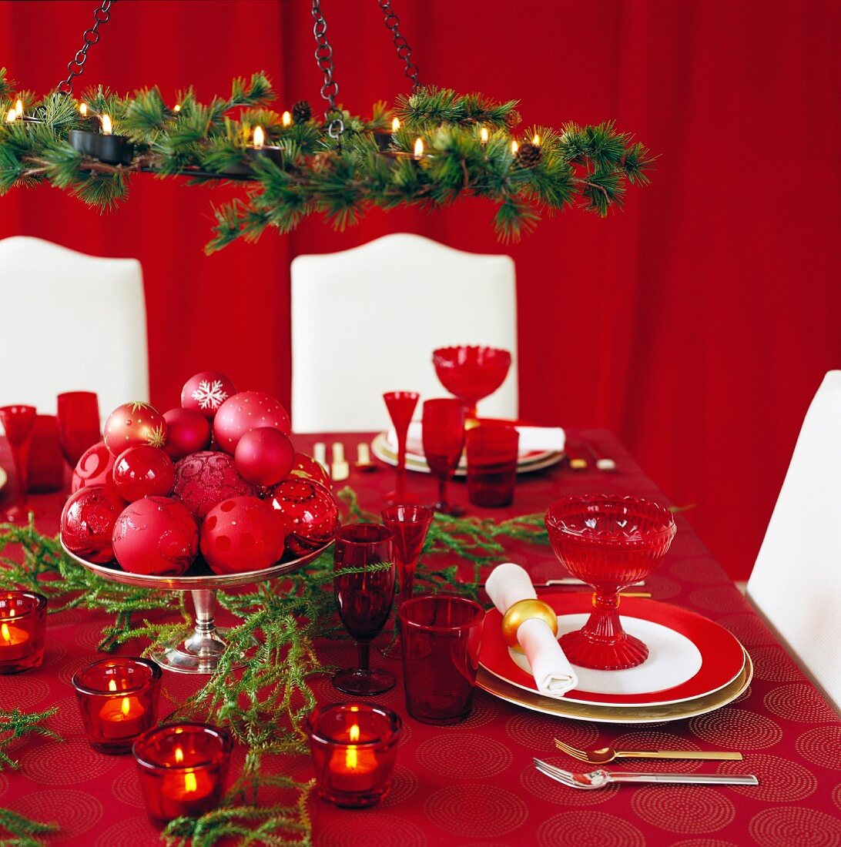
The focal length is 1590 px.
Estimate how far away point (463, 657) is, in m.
1.566
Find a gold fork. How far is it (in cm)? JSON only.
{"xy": [640, 754], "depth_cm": 152.9}
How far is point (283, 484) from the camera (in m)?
1.756
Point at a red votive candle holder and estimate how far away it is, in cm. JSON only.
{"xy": [353, 752], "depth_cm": 143.7}
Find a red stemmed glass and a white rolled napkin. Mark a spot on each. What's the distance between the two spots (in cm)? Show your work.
Red stemmed glass: pixel (363, 600), depth ≈ 166.6 cm
White rolled napkin: pixel (532, 631), depth ≈ 165.4 cm
Gap in the image plane ≈ 17.8 cm
Depth gap = 166.6 - 165.4 = 1.2 cm
Total distance = √(gap in the image plane² + depth gap²) = √(17.8² + 1.2²) = 17.8 cm
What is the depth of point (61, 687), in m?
1.681
